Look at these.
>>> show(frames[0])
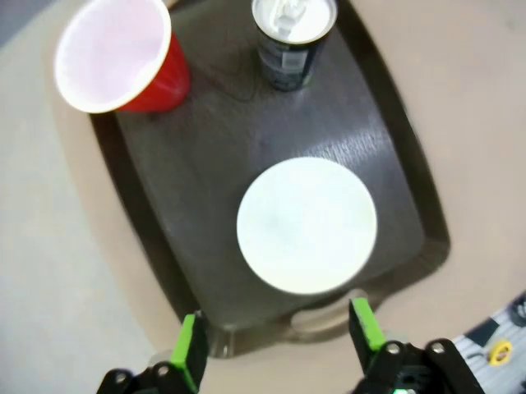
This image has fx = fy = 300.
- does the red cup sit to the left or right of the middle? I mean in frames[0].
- left
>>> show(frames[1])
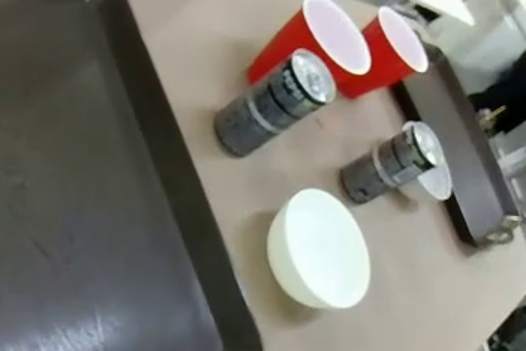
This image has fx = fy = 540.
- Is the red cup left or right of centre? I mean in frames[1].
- right
